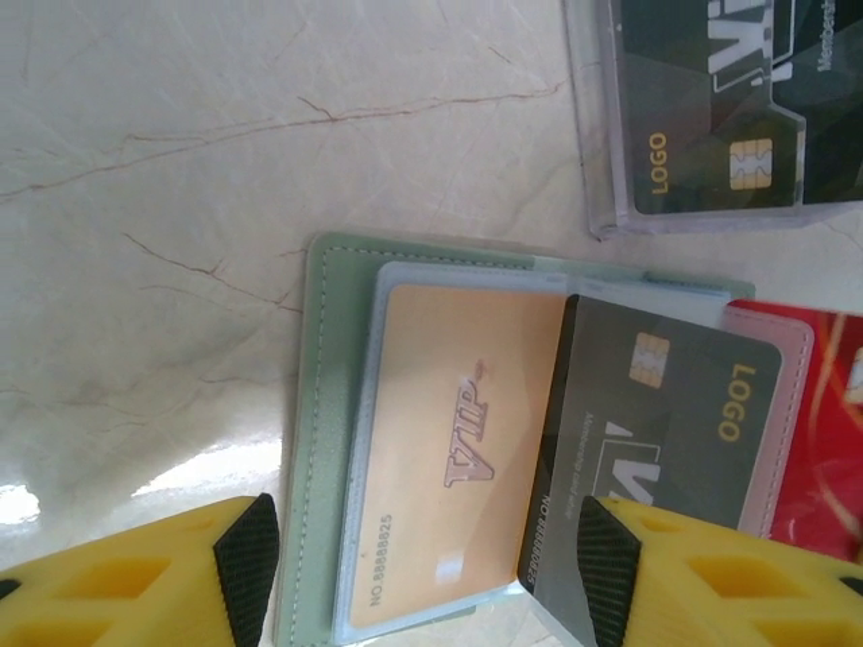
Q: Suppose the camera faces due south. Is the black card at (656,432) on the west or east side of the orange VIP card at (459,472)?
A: west
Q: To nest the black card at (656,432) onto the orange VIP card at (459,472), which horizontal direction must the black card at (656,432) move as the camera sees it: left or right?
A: left
